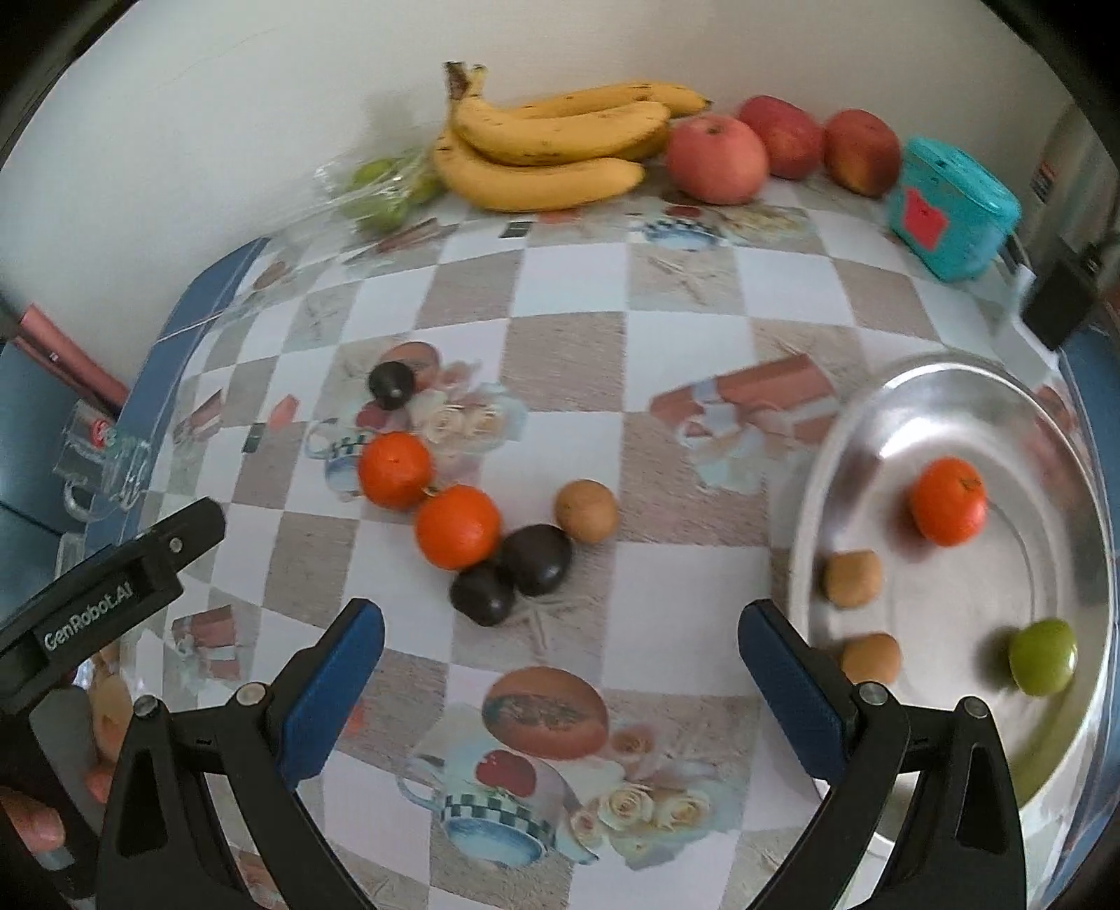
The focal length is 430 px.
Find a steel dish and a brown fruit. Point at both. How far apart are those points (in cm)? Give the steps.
Steel dish: at (834, 449), depth ≈ 13.9 cm
Brown fruit: at (586, 509), depth ≈ 16.4 cm
Gap across the image ≈ 9.7 cm
Depth gap = 16.4 − 13.9 = 2.5 cm
Total distance = √(gap across the image² + depth gap²) = √(9.7² + 2.5²) = 10.0 cm
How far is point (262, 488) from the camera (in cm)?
23.9
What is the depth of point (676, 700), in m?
0.15
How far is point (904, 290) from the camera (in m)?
0.19
